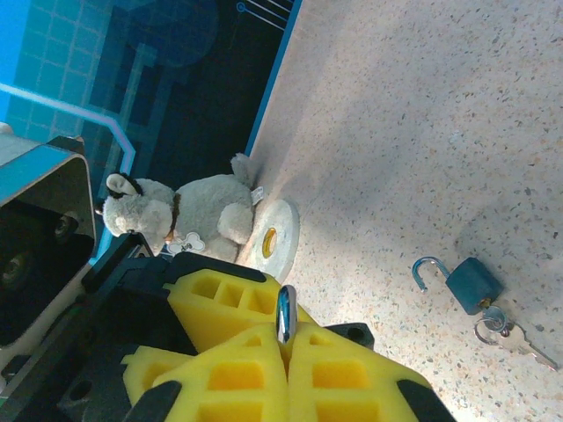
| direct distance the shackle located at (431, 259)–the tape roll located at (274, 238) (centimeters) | 26 |
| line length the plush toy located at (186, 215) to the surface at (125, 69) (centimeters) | 31 |
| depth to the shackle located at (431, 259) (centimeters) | 23 |
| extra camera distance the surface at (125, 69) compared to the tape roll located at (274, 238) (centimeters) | 15 |
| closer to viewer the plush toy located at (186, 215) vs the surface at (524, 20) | surface at (524, 20) |
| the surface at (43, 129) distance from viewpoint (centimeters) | 60 |
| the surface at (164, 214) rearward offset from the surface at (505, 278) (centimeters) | 31 |
